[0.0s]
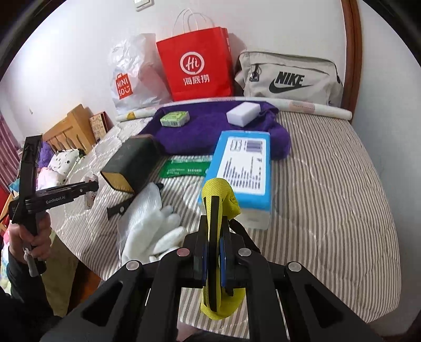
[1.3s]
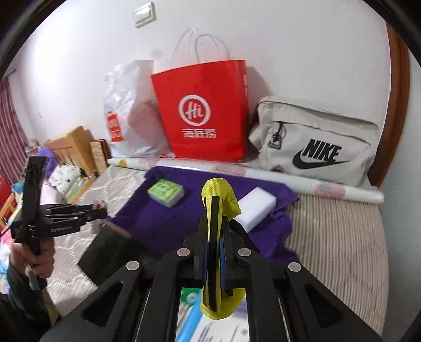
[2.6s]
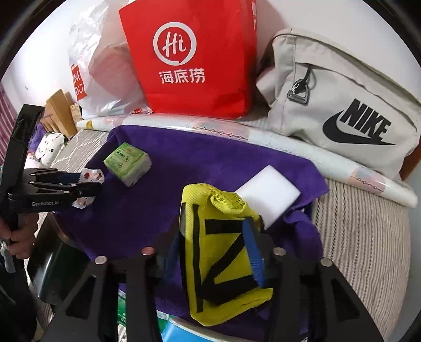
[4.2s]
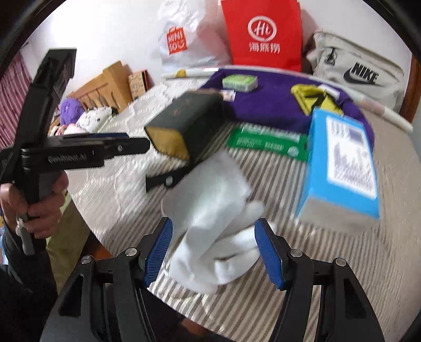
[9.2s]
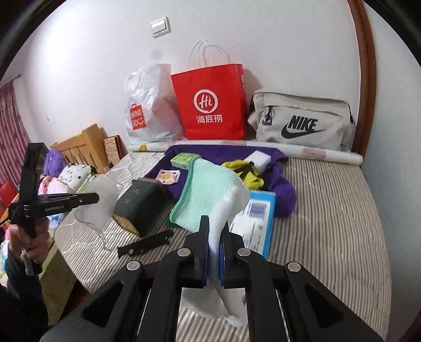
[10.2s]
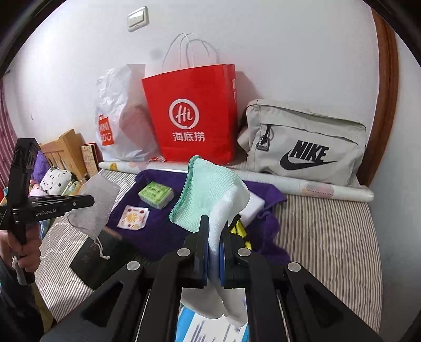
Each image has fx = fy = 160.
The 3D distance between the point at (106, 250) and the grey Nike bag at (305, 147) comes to 446 millimeters.
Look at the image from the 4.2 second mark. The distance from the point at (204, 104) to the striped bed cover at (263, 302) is 267 millimeters.
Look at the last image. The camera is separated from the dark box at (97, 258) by 197 millimeters.
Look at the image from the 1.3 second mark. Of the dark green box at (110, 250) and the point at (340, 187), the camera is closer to the dark green box at (110, 250).
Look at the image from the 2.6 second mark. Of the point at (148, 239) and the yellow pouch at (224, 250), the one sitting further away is the point at (148, 239).
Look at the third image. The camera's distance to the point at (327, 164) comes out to 182 millimeters.
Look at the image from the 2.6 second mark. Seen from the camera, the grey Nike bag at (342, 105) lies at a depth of 150 millimeters.
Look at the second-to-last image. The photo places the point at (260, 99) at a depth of 459 millimeters.
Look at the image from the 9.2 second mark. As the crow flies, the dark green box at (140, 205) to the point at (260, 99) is 456 millimeters.
